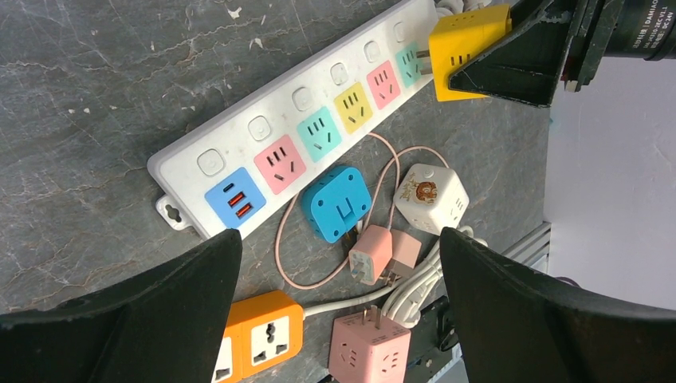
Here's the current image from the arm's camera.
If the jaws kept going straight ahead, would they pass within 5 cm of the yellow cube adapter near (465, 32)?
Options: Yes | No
No
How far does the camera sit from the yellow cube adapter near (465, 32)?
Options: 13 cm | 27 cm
27 cm
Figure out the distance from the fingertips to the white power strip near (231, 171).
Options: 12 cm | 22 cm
12 cm
